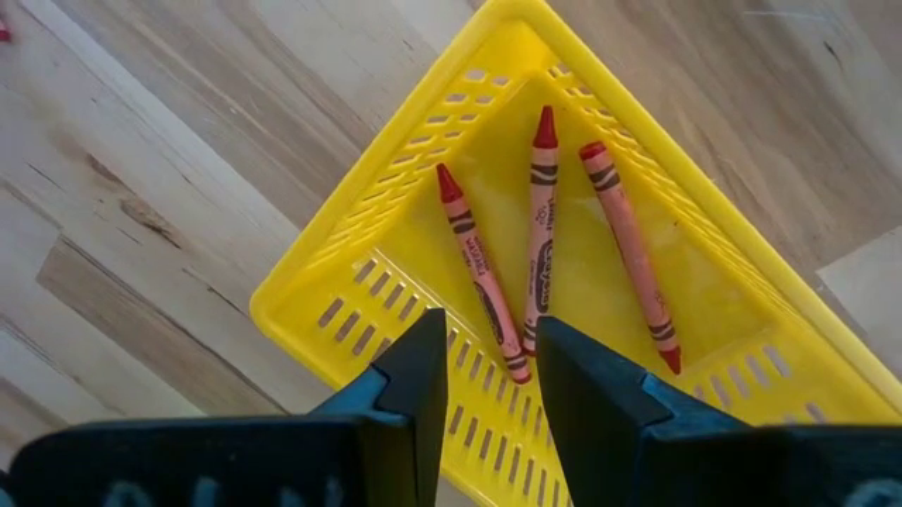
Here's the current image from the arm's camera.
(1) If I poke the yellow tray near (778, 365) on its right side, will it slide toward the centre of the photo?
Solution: yes
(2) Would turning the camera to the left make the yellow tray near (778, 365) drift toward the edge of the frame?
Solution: yes
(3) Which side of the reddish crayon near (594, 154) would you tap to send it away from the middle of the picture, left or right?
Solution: left
